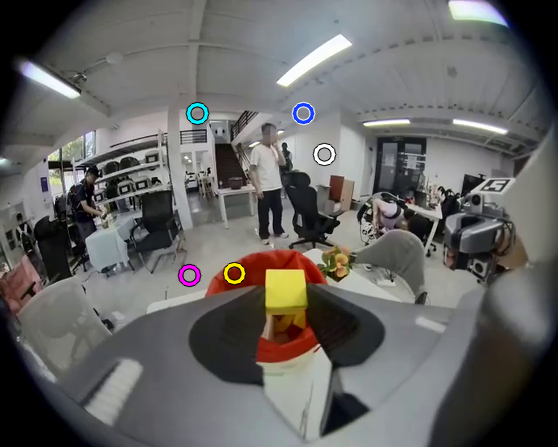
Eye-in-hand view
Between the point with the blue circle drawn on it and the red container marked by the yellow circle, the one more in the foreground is the red container marked by the yellow circle.
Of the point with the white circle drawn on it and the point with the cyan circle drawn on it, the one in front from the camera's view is the point with the white circle drawn on it.
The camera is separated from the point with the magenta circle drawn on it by 1.4 m.
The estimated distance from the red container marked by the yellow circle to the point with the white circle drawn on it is 4.0 m.
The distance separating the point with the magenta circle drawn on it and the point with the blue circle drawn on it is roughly 4.4 m.
